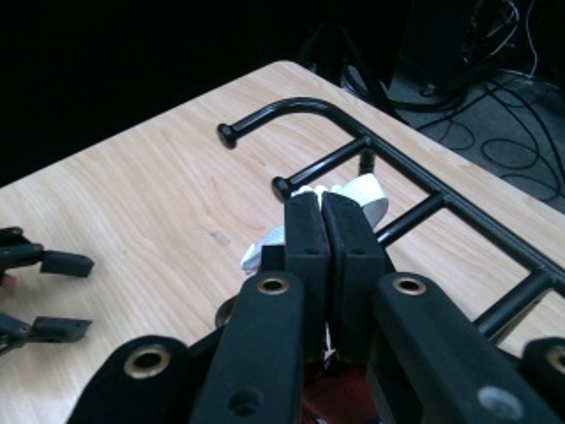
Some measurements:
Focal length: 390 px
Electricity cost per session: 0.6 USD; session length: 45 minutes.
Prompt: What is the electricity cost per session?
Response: The electricity cost per session is 0.6 USD.

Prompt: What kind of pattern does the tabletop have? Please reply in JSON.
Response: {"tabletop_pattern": "wood grain"}

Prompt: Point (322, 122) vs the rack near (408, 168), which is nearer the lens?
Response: the rack near (408, 168)

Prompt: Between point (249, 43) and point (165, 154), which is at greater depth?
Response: point (249, 43)

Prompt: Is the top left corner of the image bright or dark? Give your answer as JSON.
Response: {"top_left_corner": "dark"}

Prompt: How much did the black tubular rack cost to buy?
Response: Can't tell from the photo.

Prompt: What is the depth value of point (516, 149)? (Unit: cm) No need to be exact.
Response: 137 centimeters

